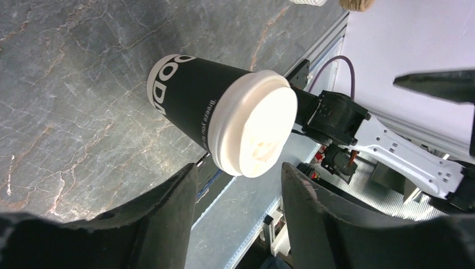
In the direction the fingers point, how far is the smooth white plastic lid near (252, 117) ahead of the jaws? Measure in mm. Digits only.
33
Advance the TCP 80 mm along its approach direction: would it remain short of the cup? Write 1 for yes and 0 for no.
0
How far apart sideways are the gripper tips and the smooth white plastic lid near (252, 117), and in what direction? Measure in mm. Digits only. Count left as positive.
-10
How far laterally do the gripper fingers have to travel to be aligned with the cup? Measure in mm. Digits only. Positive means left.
5
